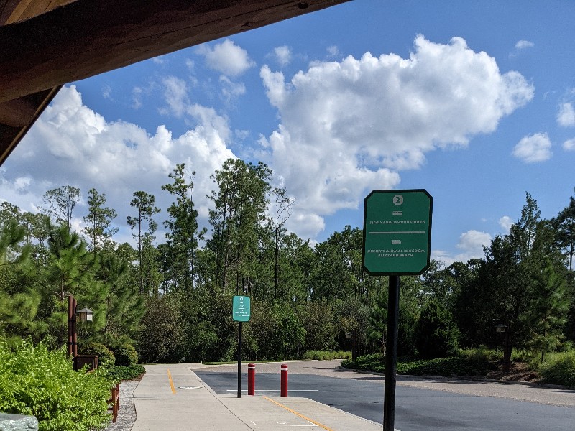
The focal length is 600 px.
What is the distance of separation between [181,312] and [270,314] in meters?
6.19

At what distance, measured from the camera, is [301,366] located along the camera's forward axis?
109 feet

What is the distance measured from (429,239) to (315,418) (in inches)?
326

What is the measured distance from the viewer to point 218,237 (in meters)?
46.7

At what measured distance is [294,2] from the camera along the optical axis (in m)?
1.94

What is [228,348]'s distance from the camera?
39.5 metres

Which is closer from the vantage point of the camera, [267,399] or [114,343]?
[267,399]

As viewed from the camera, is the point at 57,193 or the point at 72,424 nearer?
the point at 72,424

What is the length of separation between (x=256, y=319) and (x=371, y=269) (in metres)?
38.1

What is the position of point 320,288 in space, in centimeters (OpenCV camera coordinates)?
(321, 717, 5866)

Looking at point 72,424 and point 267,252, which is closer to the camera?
point 72,424

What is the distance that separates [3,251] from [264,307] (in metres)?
25.5

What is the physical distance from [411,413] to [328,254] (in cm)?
4684

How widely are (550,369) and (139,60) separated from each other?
22475 mm

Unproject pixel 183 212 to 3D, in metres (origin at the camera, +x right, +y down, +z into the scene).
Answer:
(-8.27, -0.26, 47.53)

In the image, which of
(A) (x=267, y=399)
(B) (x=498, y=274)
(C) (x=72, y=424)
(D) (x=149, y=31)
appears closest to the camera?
(D) (x=149, y=31)

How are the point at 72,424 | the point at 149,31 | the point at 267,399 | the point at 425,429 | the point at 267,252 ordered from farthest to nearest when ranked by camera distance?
1. the point at 267,252
2. the point at 267,399
3. the point at 425,429
4. the point at 72,424
5. the point at 149,31

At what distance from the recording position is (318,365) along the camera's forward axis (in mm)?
34438

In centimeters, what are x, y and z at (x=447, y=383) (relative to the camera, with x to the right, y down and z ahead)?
(582, 613, 2172)

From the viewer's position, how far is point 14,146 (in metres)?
3.35

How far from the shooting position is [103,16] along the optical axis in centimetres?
215

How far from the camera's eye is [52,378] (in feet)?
22.8

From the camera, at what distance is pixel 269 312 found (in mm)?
42125
